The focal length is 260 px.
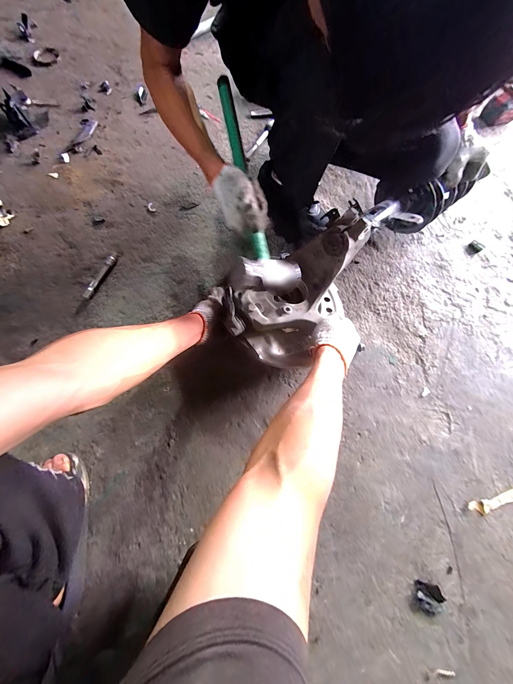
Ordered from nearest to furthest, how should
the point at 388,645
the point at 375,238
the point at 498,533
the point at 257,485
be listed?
1. the point at 257,485
2. the point at 388,645
3. the point at 498,533
4. the point at 375,238

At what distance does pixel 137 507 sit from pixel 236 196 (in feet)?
2.055

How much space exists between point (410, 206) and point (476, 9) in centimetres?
28.3

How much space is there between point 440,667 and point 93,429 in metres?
0.785

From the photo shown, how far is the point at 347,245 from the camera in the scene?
1.643ft

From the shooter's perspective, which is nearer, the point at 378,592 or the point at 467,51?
the point at 467,51

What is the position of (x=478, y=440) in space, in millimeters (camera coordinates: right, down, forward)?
(493, 213, 622)

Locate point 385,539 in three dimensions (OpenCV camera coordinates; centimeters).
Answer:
(25.3, 38.9, 56.1)

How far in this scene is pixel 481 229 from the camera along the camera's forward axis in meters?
0.769

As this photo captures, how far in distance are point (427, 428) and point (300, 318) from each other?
0.395 m

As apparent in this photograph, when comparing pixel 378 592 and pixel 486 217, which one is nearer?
pixel 378 592

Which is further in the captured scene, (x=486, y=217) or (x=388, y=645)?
(x=486, y=217)

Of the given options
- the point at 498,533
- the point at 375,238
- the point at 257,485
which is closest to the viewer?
the point at 257,485

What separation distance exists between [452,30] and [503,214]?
0.633 m

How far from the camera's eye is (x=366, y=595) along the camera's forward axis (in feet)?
1.745

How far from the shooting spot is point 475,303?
709 millimetres

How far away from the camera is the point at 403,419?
62.7cm

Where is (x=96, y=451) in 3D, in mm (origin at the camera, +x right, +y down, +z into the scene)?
(-342, 227, 553)

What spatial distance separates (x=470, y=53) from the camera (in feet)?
1.273

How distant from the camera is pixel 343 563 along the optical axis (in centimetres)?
54.0

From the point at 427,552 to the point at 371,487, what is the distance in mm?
153

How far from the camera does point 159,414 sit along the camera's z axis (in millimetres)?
595

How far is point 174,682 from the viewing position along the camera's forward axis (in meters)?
0.130
